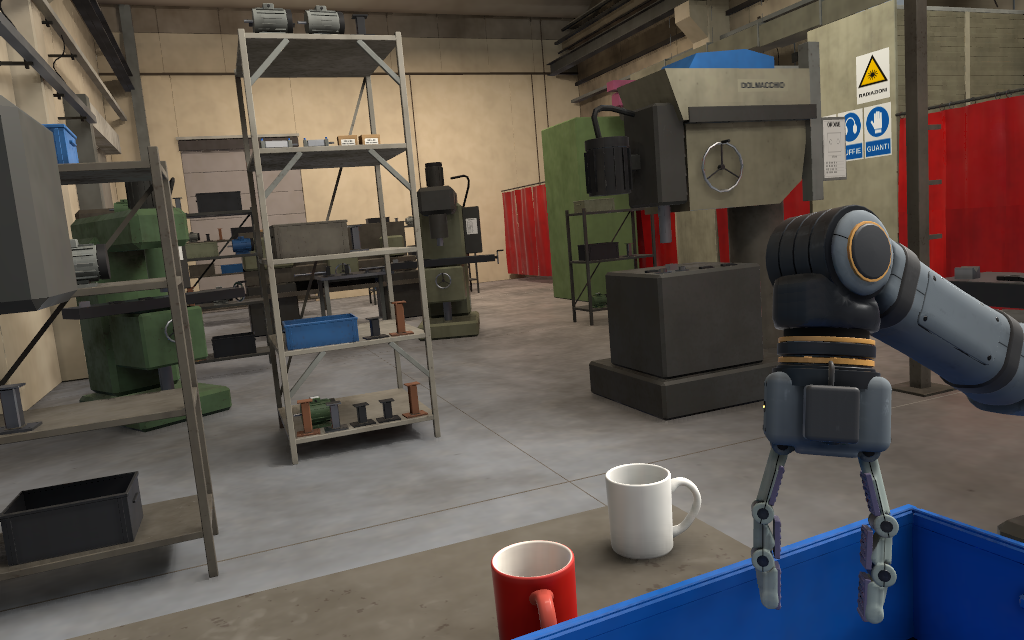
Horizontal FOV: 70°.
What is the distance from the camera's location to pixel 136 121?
14.73 meters

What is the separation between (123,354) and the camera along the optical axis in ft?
18.62

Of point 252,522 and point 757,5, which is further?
point 757,5

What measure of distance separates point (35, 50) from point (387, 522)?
21.446 ft

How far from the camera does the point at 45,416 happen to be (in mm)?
2890

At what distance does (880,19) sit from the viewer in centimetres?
751.3

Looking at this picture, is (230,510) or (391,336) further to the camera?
(391,336)

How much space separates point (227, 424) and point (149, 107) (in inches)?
474.85

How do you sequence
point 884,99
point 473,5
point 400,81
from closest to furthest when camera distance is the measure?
point 400,81, point 884,99, point 473,5

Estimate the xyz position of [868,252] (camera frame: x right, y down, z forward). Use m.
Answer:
(0.236, -0.045, 0.479)

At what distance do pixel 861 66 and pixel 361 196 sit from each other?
1149.2cm

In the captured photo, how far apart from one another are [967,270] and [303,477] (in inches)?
131.12

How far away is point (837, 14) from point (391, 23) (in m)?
10.30

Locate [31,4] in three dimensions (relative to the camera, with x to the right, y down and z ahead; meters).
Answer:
(-5.096, -3.346, 7.696)

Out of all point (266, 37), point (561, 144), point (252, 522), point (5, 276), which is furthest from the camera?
point (561, 144)

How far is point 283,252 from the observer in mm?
4220

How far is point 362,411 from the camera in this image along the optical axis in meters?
4.51

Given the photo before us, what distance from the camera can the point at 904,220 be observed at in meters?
7.54

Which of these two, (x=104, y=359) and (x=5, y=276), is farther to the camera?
(x=104, y=359)

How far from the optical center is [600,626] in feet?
1.70

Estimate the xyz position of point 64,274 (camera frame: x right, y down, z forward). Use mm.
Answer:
(-811, -82, 1314)

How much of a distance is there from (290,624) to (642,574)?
39.8cm

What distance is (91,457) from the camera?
486.5cm
